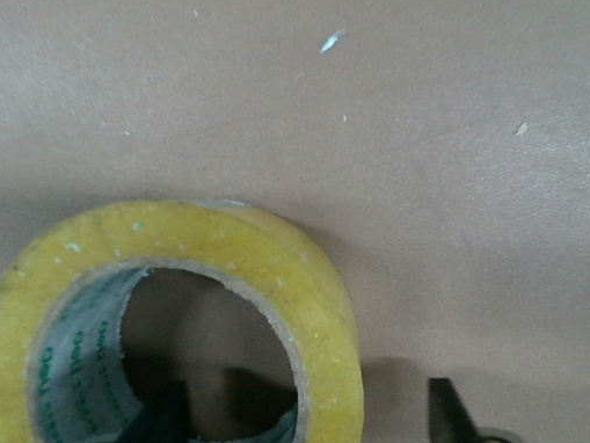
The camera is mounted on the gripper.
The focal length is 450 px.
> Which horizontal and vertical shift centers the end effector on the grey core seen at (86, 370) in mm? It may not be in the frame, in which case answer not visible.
Left 70mm, up 17mm.
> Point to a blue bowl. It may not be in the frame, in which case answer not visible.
not visible
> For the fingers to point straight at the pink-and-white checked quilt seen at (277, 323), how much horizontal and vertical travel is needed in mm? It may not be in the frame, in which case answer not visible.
not visible
